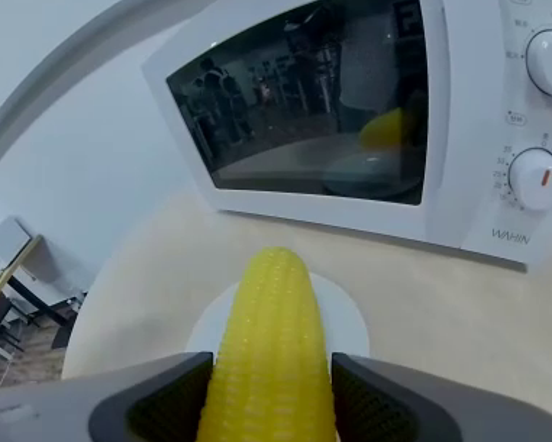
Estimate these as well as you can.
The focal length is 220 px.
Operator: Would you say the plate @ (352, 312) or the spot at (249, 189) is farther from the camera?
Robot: spot at (249, 189)
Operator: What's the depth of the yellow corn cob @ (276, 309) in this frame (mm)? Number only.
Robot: 90
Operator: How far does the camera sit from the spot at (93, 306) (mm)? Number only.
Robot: 275
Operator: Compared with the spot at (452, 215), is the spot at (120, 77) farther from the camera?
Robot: Yes.
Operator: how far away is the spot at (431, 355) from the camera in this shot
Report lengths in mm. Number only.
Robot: 123
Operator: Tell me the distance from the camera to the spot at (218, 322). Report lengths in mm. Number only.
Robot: 190
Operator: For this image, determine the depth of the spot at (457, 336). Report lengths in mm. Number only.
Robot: 126
